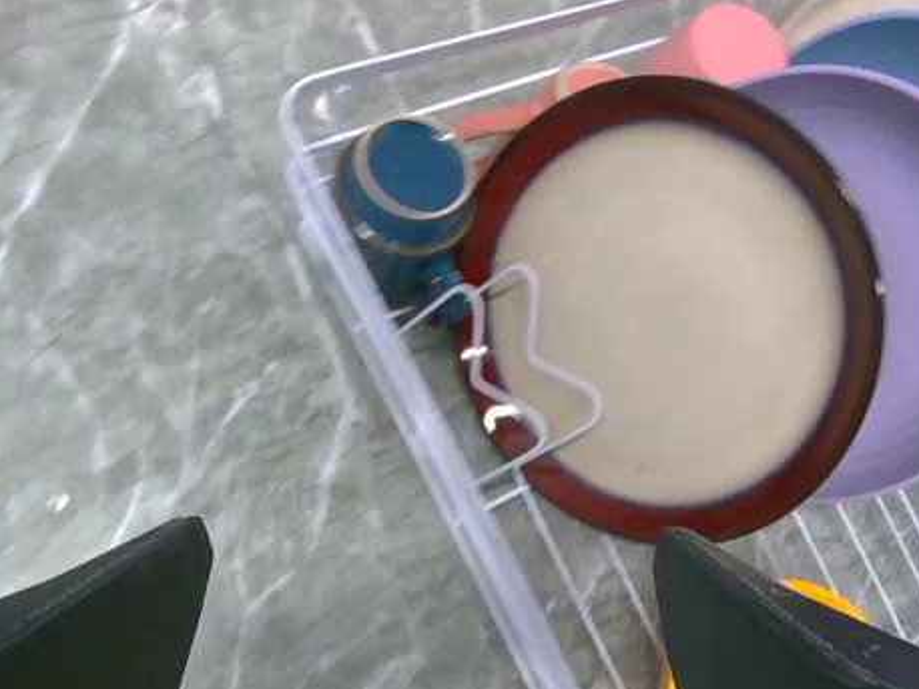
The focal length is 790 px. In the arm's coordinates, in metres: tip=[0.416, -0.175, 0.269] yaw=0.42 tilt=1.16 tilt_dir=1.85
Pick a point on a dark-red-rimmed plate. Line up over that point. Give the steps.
Dark-red-rimmed plate: at (697, 246)
Where the gripper would land: (294, 611)
Error right in the picture ≈ 0.140 m
Error up in the picture ≈ 0.145 m
Picture right, in the arm's axes = (cos(yaw), sin(yaw)) = (cos(0.42), sin(0.42)) = (0.913, 0.408)
Picture up, in the arm's axes = (-sin(yaw), cos(yaw)) = (-0.408, 0.913)
Move = error right × picture right + error up × picture up = 0.140 × (0.913, 0.408) + 0.145 × (-0.408, 0.913) = (0.069, 0.190) m
New position = tip + move = (0.416, -0.175) + (0.069, 0.190) = (0.485, 0.015) m
Distance to move = √(0.069² + 0.190²) = 0.202 m
Already lined up (within 0.02 m)? 0.202 ≥ 0.02, so no
